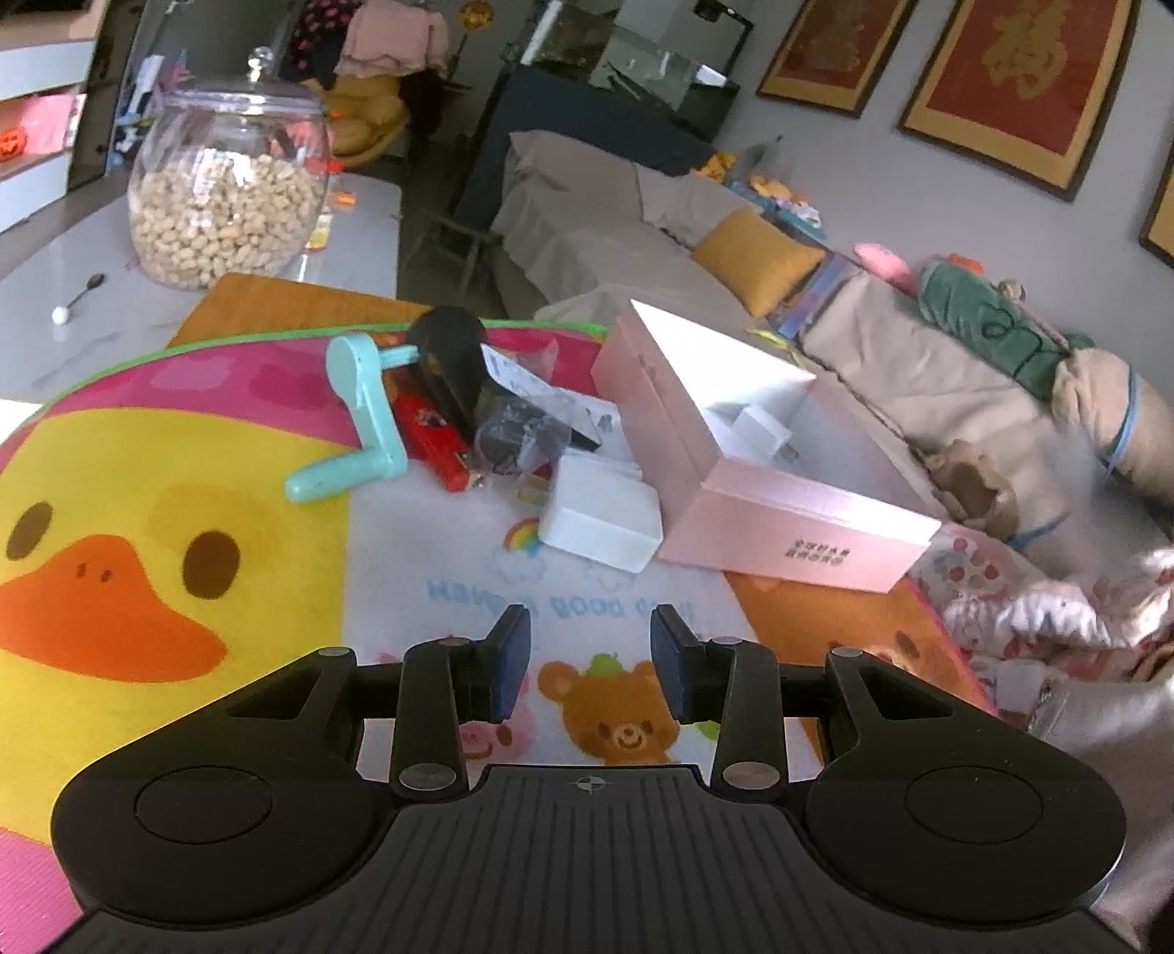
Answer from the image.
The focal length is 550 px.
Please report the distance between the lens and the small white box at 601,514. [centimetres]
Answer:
25.0 cm
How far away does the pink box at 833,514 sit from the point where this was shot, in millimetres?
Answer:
282 mm
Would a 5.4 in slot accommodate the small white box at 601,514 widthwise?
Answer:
yep
